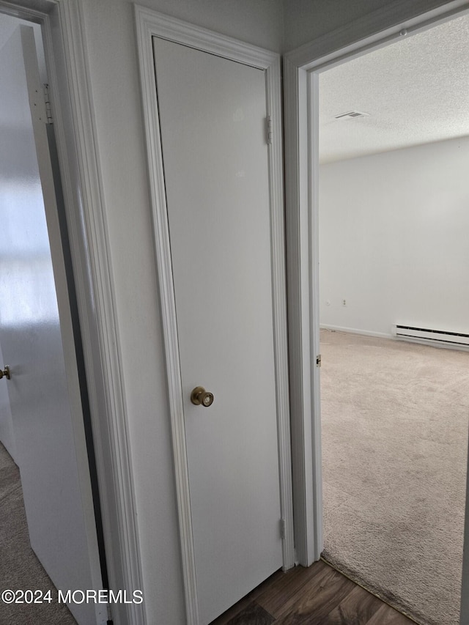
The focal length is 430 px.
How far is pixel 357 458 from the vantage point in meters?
2.90

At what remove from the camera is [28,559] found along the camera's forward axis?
2070 mm

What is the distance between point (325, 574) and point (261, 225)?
5.11 ft

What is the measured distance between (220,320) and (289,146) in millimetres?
747

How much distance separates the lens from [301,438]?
1.89 m

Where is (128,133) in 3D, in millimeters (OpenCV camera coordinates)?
(-318, -537, 1293)

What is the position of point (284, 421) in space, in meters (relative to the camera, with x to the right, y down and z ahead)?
(0.22, 0.48, 1.88)

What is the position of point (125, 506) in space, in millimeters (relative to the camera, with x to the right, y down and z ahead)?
(-350, 624, 1384)

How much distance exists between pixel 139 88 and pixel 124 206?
0.36 meters

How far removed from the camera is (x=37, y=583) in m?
1.93

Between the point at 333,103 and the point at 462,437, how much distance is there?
2.71 meters

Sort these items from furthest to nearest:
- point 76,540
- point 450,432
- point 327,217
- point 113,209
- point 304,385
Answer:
1. point 327,217
2. point 450,432
3. point 304,385
4. point 76,540
5. point 113,209

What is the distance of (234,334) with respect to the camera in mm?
1641

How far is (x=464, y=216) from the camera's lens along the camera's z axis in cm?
512

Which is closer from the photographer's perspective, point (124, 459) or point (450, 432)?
point (124, 459)

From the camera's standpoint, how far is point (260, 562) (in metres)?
1.85

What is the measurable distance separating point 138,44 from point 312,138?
765 mm

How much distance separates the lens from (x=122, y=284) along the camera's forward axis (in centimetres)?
132

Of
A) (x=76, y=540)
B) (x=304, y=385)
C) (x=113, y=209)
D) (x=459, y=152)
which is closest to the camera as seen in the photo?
(x=113, y=209)

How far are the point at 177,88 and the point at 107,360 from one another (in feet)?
2.93

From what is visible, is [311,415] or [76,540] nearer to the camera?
[76,540]

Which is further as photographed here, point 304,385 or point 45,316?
point 304,385

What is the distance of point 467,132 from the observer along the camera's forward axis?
15.7 ft
